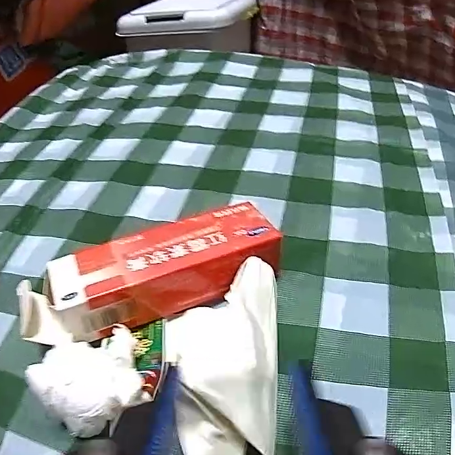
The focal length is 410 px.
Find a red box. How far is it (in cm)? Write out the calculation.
Location: (153, 274)
Endpoints: (52, 305), (281, 235)
Span in the image = √((281 - 52)² + (305 - 235)²) = 239 px
Real span ≈ 10.3 cm
Depth = focal length · real span / span in the image = 410 · 10.3 / 239 = 17.7 cm
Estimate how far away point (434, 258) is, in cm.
20.1
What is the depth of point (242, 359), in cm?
13.5
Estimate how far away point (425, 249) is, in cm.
20.6
